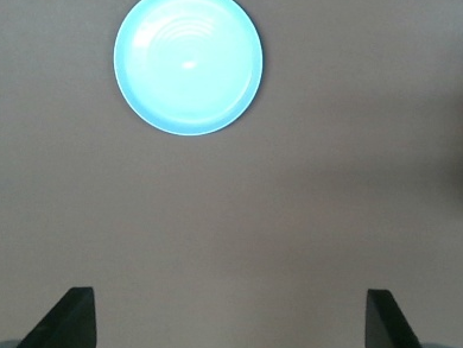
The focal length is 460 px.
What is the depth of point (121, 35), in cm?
57.3
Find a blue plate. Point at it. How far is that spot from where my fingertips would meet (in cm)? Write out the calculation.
Where the fingertips would meet: pixel (230, 315), depth ≈ 16.4 cm
Blue plate: pixel (188, 59), depth ≈ 58.6 cm
Ahead = object depth − fingertip depth = 58.6 − 16.4 = 42.2 cm
Right of the fingertips ≈ -8.0 cm
Down from the fingertips ≈ -16.6 cm
Straight-line distance = √(ahead² + right² + down²) = √(42.2² + (-8.0)² + (-16.6)²) = 46.0 cm
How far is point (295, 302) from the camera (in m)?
0.648
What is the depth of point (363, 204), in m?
0.621
